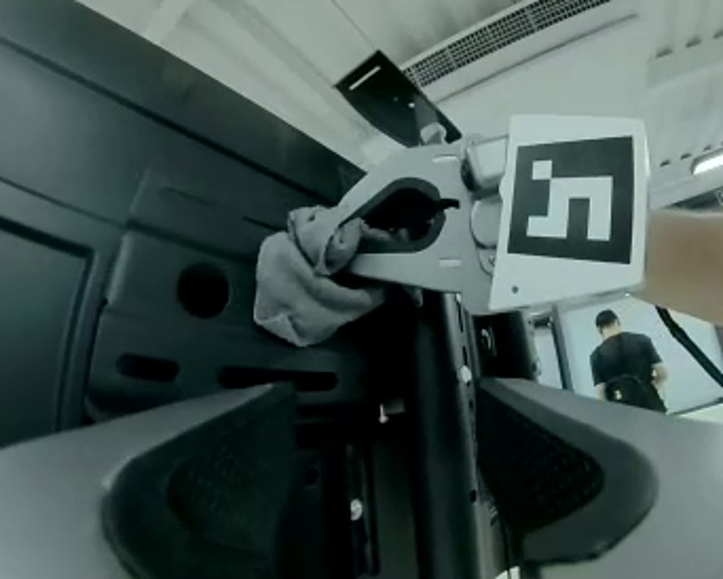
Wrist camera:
Q1. Is the cloth seen at (303, 288) less than 9 cm away from where the picture was taken?
[A] Yes
[B] No
A1. B

Q2. Looking at this photo, what's the depth of the spot at pixel (474, 1)?
[A] 105 cm
[B] 196 cm
A2. A

Q3. Does the spot at pixel (569, 45) lie beyond 70 cm of the camera?
[A] No
[B] Yes
A3. B

